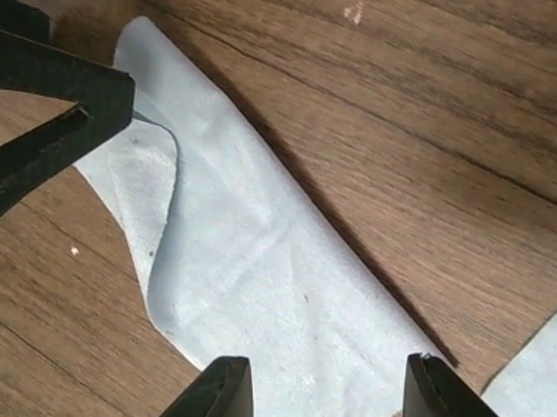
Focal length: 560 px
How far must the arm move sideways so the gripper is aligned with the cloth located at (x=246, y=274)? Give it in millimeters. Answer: left by 25
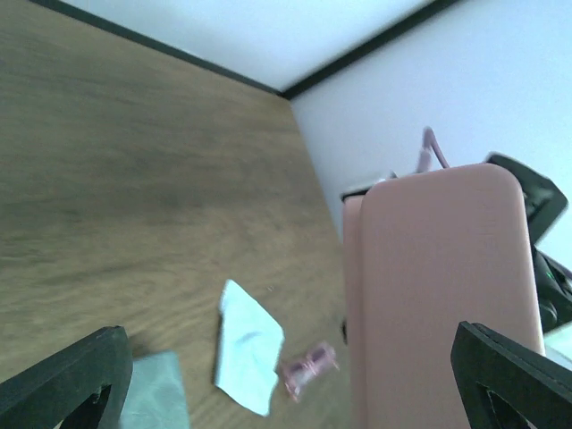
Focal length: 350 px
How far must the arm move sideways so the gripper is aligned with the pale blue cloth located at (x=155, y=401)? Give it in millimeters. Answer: left by 116
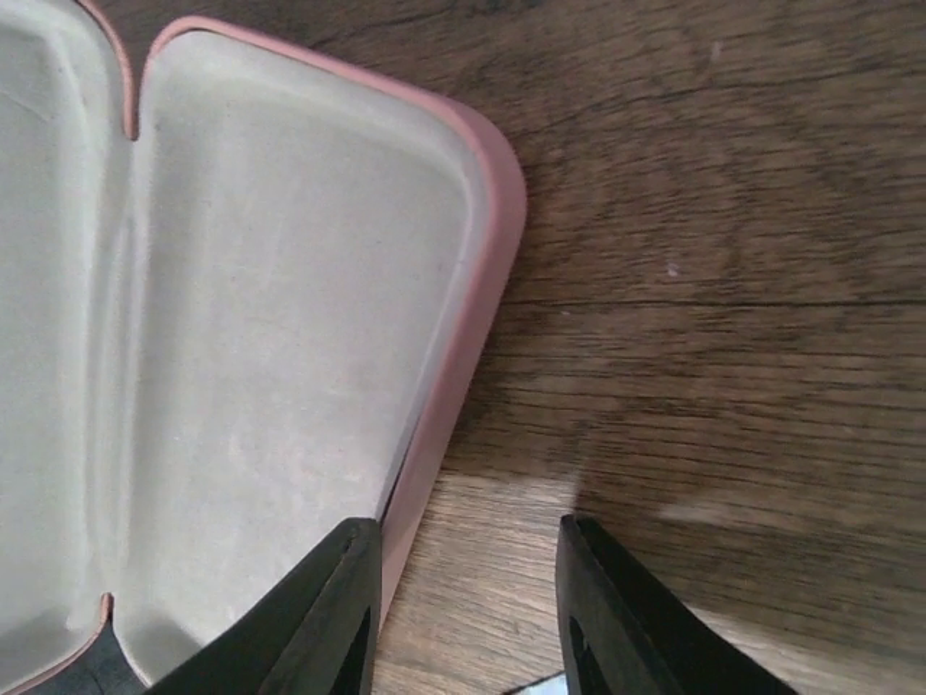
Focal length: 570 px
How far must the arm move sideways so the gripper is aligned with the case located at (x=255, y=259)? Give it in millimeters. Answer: left by 43
